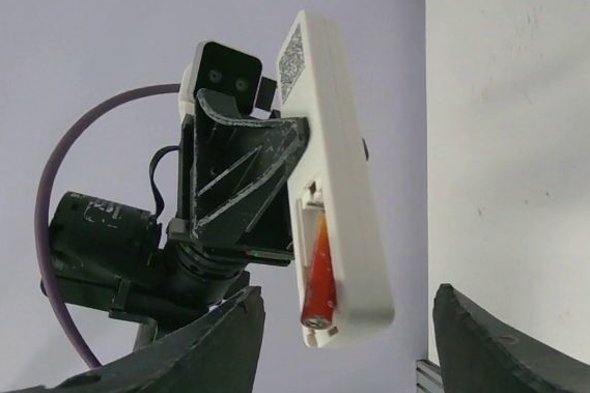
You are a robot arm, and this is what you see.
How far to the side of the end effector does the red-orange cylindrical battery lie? The off-center distance of the red-orange cylindrical battery from the gripper centerline is 1.0 cm to the left.
